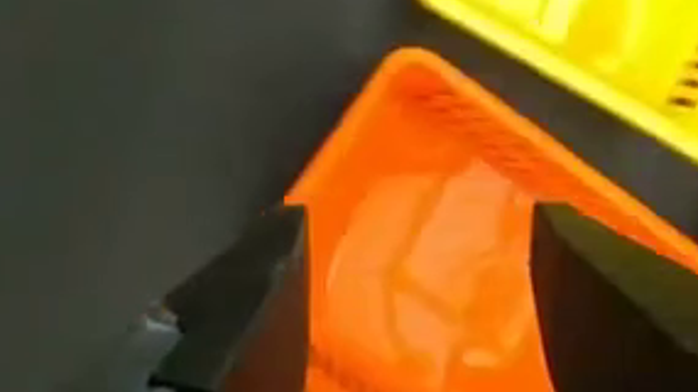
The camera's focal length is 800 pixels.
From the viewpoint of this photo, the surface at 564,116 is 29 centimetres away.
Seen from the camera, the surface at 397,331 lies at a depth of 29 centimetres.
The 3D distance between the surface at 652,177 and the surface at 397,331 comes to 11 centimetres.
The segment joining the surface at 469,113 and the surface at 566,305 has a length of 16 centimetres.
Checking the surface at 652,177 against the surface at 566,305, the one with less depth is the surface at 566,305.
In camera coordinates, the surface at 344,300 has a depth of 29 centimetres.
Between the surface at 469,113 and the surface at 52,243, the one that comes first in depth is the surface at 469,113.
